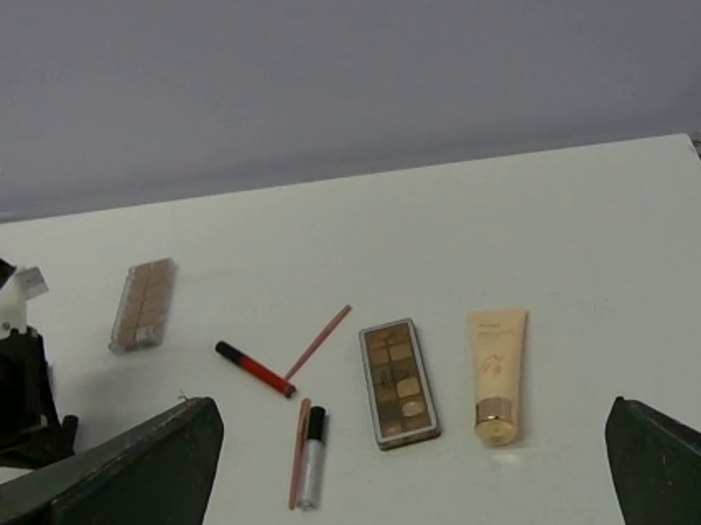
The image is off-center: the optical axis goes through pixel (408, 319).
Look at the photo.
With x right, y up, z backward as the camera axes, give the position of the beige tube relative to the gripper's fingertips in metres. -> [0.077, 0.011, -0.416]
